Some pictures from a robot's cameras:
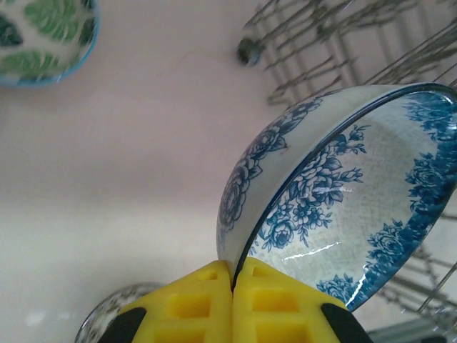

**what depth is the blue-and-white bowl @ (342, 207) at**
15.2 cm, roughly.

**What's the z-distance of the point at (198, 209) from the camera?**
It's 35.2 cm away.

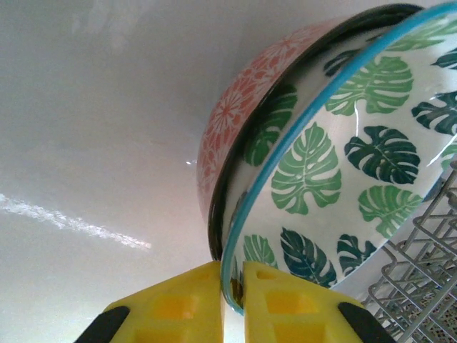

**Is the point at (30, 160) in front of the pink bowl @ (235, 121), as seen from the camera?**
nope

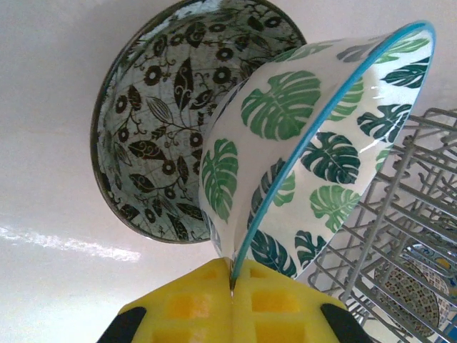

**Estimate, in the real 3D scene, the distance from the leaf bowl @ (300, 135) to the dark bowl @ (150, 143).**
I'd say 11.0 cm.

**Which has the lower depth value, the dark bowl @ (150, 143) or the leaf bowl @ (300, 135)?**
The leaf bowl.

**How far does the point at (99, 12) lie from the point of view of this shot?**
12.7 cm from the camera.

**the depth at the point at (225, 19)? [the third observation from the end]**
Around 36.0 cm.

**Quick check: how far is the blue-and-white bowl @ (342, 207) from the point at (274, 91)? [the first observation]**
Somewhere around 27.2 cm.

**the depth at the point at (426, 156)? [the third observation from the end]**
About 12.9 cm.

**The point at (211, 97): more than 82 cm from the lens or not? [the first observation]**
nope

